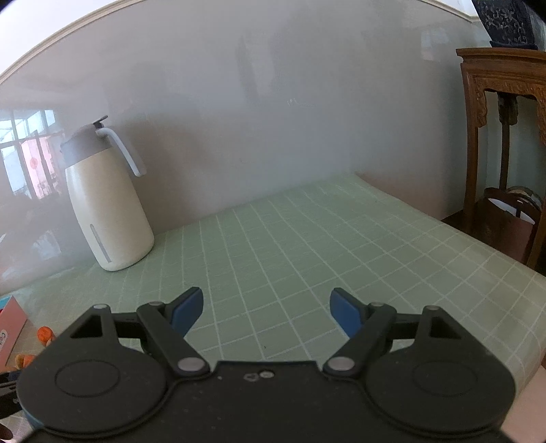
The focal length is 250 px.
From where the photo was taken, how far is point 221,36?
16.11 inches

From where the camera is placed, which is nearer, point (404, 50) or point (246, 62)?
point (246, 62)

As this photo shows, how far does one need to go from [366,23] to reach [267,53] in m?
0.300

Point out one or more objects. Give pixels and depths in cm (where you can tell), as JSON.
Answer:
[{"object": "wooden chair", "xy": [505, 147]}, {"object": "grey lid", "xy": [86, 145], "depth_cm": 33.1}]

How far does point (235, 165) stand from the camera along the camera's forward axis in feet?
1.735

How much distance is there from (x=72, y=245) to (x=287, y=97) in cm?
61.1

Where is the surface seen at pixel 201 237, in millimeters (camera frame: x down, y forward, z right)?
(8, 459, -123)

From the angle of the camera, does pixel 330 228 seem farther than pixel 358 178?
No

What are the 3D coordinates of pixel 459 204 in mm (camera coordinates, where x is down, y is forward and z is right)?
(-109, 784, 745)

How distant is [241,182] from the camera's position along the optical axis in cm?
54.6

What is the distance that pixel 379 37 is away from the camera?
479mm

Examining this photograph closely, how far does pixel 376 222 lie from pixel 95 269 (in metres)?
0.543

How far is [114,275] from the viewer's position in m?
0.403

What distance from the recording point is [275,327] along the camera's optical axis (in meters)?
0.244

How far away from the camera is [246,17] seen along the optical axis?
1.316 feet

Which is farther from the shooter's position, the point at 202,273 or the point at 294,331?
the point at 202,273

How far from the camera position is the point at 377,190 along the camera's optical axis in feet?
1.605

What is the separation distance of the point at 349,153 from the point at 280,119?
0.636 ft
